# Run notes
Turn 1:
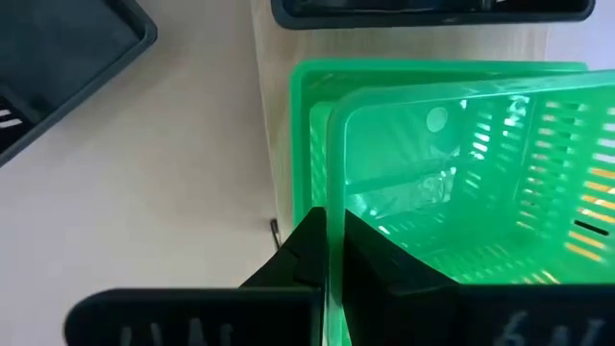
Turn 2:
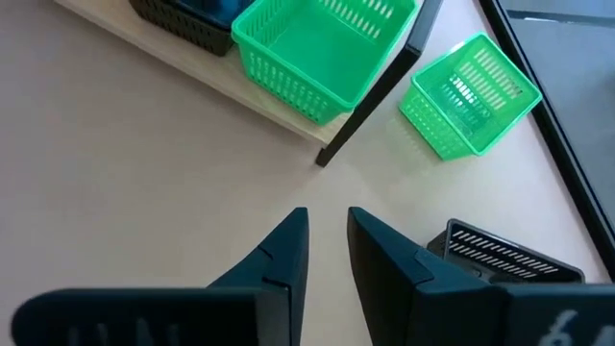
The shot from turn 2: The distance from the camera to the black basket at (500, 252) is 31.0 cm.
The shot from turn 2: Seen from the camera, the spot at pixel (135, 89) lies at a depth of 31.1 cm.
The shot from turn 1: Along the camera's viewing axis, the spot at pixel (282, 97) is 21.9 cm out.
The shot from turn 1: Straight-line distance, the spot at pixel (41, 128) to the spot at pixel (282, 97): 14.9 cm.
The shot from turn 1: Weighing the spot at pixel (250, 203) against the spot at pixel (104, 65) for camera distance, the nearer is the spot at pixel (104, 65).
